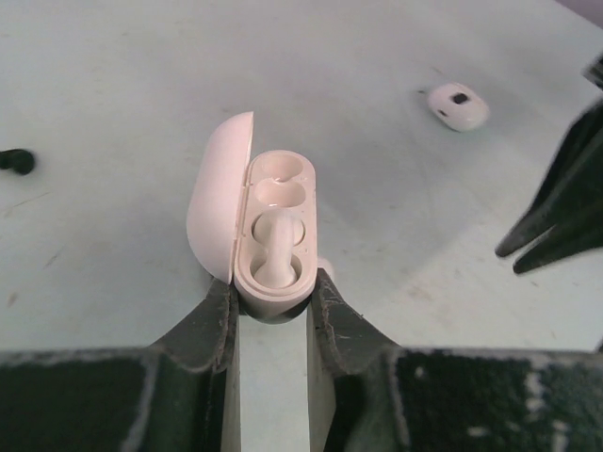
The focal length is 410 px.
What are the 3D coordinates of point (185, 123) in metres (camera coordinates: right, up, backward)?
(-0.095, 0.084, -0.328)

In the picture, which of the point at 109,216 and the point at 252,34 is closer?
the point at 109,216

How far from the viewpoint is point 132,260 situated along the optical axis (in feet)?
0.833

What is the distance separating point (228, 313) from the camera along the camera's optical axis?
0.320ft

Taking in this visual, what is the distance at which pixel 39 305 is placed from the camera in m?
0.228

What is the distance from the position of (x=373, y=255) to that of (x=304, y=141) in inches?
4.57

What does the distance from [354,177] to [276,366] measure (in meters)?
0.165

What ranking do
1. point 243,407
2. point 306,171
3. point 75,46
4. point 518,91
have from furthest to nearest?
point 518,91 > point 75,46 > point 306,171 > point 243,407

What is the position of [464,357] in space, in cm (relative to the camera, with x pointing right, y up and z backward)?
(1.4, -1.1, -3.5)

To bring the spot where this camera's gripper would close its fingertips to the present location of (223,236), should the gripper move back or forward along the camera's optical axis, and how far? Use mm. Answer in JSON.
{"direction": "back", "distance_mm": 41}

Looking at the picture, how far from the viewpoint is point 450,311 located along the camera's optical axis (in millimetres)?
279

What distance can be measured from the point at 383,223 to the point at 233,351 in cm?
24.9

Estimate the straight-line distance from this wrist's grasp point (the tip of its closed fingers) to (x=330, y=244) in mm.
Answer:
144

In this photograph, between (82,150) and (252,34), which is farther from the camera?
(252,34)

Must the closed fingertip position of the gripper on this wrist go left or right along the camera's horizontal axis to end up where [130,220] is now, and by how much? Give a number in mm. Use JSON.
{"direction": "left", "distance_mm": 108}

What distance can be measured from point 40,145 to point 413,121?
0.313 m

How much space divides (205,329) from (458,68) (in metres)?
0.459

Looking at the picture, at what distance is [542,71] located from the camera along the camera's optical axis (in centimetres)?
48.4

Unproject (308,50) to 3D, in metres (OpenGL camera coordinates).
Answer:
(0.007, 0.182, -0.418)

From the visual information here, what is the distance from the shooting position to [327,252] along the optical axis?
28.6 centimetres

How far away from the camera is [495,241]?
32.2 cm

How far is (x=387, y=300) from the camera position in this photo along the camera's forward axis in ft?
0.898

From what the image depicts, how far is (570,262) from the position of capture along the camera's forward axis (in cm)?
32.6

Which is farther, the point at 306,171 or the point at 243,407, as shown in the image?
the point at 306,171

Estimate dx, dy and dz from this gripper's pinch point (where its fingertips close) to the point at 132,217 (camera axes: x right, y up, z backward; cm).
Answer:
(-10.8, 2.4, -12.2)

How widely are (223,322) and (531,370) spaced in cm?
6.9

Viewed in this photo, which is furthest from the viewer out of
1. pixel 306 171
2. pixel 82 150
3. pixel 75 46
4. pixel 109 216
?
pixel 75 46
